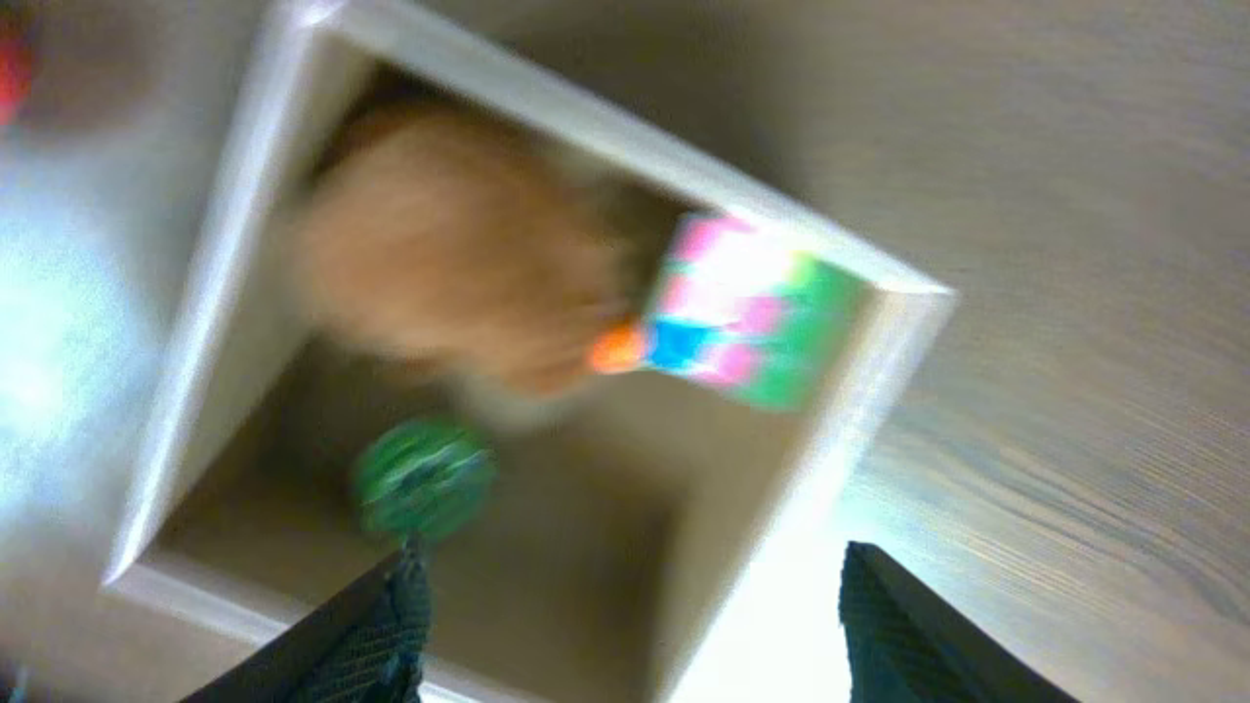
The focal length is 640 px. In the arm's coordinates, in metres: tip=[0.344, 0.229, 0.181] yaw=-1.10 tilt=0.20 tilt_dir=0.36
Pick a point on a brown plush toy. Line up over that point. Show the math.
Brown plush toy: at (458, 262)
Spot straight below the gripper: (613, 356)
Error right in the image ≈ -0.048 m
Error up in the image ≈ 0.037 m
Image right, in the arm's axes = (cos(yaw), sin(yaw)) = (cos(-1.10), sin(-1.10)) = (0.454, -0.891)
Image up, in the arm's axes = (-sin(yaw), cos(yaw)) = (0.891, 0.454)
Move = error right × image right + error up × image up = -0.048 × (0.454, -0.891) + 0.037 × (0.891, 0.454) = (0.011, 0.060) m
Target = tip + move = (0.344, 0.229) + (0.011, 0.060) = (0.355, 0.289) m
Length of the move = √(0.011² + 0.060²) = 0.061 m
Lined up before the move (within 0.02 m)? 0.061 ≥ 0.02, so no
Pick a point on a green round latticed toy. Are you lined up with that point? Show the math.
Green round latticed toy: at (426, 467)
Spot straight below the gripper: (613, 356)
Error right in the image ≈ -0.080 m
Error up in the image ≈ -0.056 m
Image right, in the arm's axes = (cos(yaw), sin(yaw)) = (cos(-1.10), sin(-1.10)) = (0.454, -0.891)
Image up, in the arm's axes = (-sin(yaw), cos(yaw)) = (0.891, 0.454)
Move = error right × image right + error up × image up = -0.080 × (0.454, -0.891) + (-0.056) × (0.891, 0.454) = (-0.086, 0.046) m
Target = tip + move = (0.344, 0.229) + (-0.086, 0.046) = (0.258, 0.275) m
Length of the move = √((-0.086)² + 0.046²) = 0.098 m
Lined up (within 0.02 m)? 0.098 ≥ 0.02, so no
